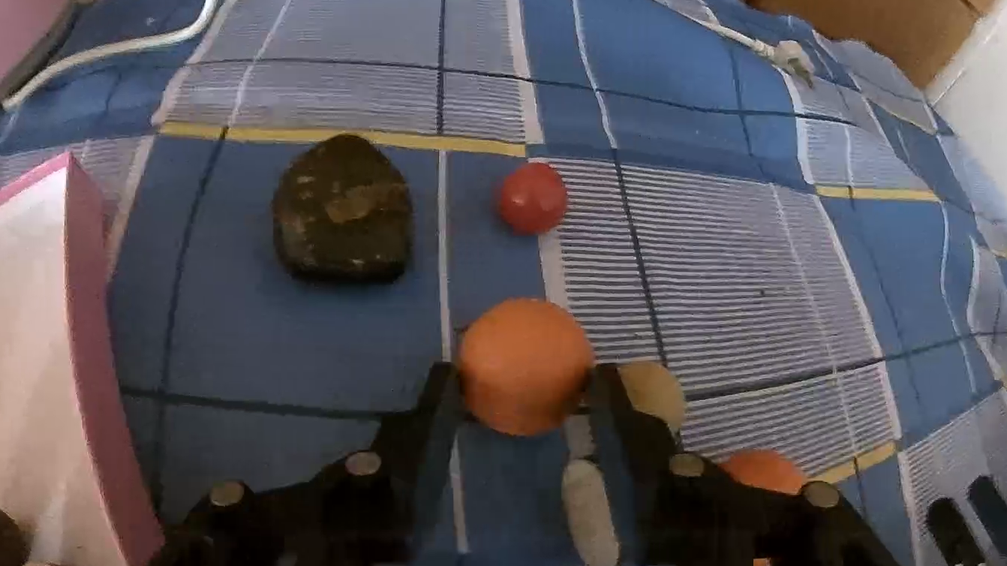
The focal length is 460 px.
12mm: is the small red fruit near (x=533, y=197) wider than that? (yes/no) -> Yes
The small red fruit near (x=533, y=197) or the orange: which one is nearer the camera? -> The closer one is the orange.
the depth at the dark lumpy fruit near (x=344, y=212)? -> I'd estimate 132mm.
What's the as-the-crow-flies distance from the orange near (x=526, y=355) to the dark lumpy fruit near (x=344, y=212)? -> Roughly 69mm.
